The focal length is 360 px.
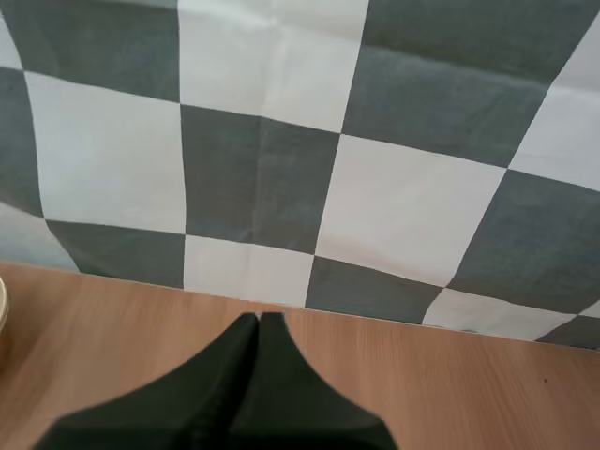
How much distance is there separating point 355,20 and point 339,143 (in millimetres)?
106

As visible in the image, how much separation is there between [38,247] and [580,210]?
600 mm

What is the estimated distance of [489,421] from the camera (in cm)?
39.7

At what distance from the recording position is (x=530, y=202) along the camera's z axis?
34.5 centimetres

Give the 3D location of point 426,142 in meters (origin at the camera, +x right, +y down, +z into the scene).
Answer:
(0.113, -0.080, 0.332)

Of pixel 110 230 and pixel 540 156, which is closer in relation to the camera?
pixel 540 156

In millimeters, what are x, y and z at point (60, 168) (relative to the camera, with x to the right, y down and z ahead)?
(-263, -66, 392)

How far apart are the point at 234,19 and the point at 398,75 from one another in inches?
5.56

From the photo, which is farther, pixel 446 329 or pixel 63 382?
pixel 446 329

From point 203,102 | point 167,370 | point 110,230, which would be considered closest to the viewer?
point 203,102

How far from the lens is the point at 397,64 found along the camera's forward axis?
293mm

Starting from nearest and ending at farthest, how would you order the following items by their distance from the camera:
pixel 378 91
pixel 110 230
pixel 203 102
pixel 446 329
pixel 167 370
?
pixel 378 91, pixel 203 102, pixel 167 370, pixel 110 230, pixel 446 329

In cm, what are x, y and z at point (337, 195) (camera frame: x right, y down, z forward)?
(3.7, -3.5, 38.0)

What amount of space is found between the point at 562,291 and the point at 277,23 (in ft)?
1.31

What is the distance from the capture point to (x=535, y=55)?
27.2 centimetres

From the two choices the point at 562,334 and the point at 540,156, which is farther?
the point at 562,334

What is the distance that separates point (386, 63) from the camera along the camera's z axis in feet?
0.96

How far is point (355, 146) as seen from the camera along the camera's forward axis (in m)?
0.34

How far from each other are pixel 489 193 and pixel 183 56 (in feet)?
1.02

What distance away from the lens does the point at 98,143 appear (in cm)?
37.6

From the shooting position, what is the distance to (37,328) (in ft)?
1.32

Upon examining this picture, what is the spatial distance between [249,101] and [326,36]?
0.09 meters

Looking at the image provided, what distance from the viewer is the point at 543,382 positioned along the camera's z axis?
439mm
